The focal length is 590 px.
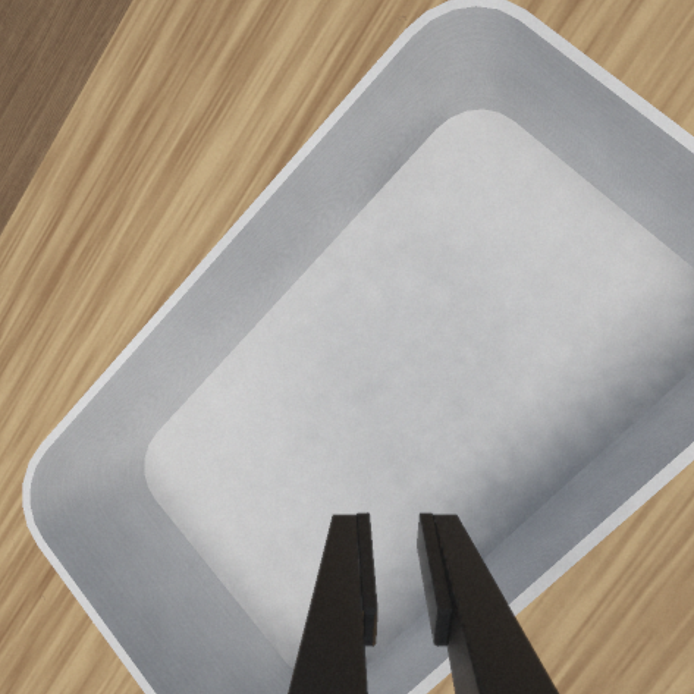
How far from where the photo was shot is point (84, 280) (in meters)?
0.31

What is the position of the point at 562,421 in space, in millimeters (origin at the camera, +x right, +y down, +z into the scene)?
(89, 31, 244)

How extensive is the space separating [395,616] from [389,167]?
0.20 meters

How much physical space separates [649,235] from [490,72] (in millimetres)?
90

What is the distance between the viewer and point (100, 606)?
213mm

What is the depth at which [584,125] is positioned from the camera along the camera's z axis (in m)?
0.21

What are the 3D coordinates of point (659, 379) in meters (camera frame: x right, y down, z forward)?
(0.124, 0.013, 0.235)

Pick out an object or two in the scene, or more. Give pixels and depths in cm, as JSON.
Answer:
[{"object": "bin", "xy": [402, 371], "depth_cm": 26.1}]

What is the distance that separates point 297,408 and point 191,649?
0.351 feet

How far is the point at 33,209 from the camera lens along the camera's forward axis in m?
0.32

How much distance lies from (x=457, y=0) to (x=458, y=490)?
7.24 inches

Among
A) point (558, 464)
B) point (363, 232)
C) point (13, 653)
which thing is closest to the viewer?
point (558, 464)

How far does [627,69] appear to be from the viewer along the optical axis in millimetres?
247

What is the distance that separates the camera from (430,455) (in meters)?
0.26

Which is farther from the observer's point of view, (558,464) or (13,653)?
(13,653)

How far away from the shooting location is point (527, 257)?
25.0 centimetres

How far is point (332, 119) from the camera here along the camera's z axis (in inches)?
7.73
